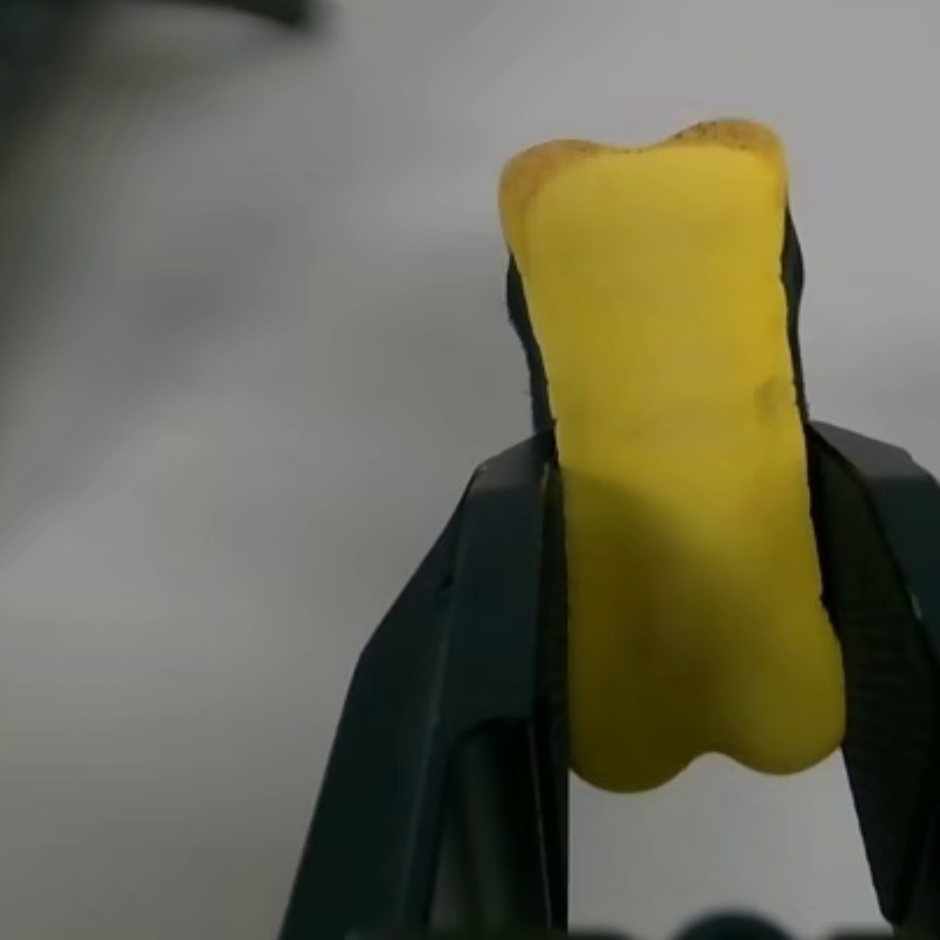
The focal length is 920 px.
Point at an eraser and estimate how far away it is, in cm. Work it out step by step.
Position in the image: (666, 287)
Opposite edges: (638, 146), (708, 752)
Size in pixels = sqrt((708 - 638)^2 + (752 - 146)^2) = 610 px
True size ≈ 5.9 cm
Distance = focal length * true size / size in pixels = 920 * 5.9 / 610 = 8.9 cm
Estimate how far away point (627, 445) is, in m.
0.087
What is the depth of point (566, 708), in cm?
7.6
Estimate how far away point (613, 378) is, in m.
0.089
